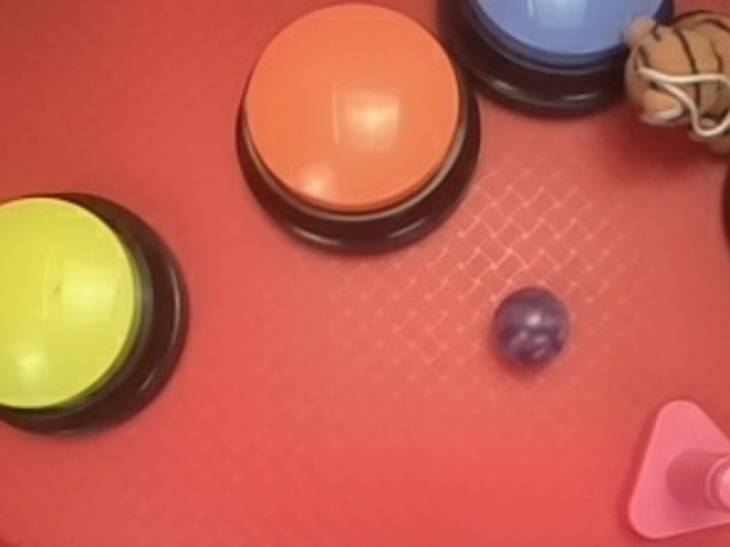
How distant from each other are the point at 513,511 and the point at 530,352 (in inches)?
2.26

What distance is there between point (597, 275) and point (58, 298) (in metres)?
0.186

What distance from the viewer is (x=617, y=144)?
30.9 centimetres

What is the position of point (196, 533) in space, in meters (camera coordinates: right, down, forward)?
(-0.061, 0.091, 0.285)

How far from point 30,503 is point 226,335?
92mm

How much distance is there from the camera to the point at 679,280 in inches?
11.69

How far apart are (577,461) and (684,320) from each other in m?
0.066

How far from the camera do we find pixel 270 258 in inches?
12.00

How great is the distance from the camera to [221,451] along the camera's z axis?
0.291m

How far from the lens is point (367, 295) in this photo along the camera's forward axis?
30.1cm

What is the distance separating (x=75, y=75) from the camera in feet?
1.061

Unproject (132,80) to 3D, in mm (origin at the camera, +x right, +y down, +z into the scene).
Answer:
(-87, -72, 321)

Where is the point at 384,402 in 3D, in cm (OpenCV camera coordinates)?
(0.7, 4.6, 29.2)

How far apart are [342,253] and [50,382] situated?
10.9 centimetres

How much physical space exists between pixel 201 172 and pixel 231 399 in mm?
85

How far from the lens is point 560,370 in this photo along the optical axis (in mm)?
292

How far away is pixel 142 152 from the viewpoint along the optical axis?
0.315 meters

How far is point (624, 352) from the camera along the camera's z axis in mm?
292
